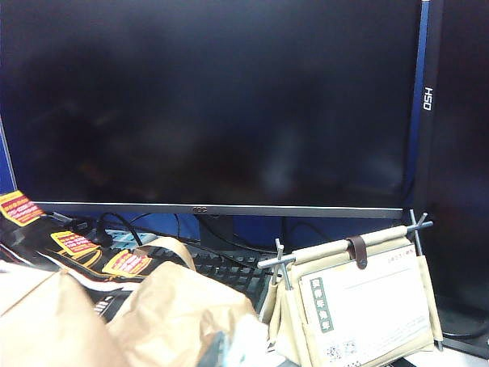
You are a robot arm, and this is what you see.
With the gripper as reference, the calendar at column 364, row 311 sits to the right.
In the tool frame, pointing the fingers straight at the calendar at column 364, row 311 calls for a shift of 12 centimeters to the right and 26 centimeters down.
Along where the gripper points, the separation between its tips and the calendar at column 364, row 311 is 24 centimeters.
